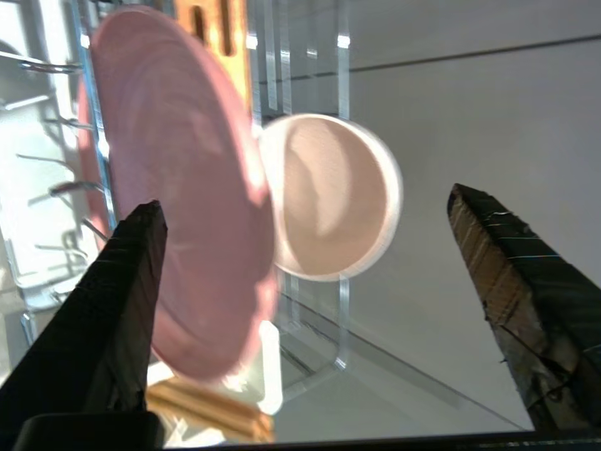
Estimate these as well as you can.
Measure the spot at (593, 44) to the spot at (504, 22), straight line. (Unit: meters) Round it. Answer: 0.06m
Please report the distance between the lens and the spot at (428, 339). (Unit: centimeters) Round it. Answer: 42cm
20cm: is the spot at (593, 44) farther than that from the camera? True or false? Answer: true
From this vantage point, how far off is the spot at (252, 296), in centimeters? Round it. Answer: 20cm
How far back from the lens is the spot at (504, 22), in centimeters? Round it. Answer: 31cm
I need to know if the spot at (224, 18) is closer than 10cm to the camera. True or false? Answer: false
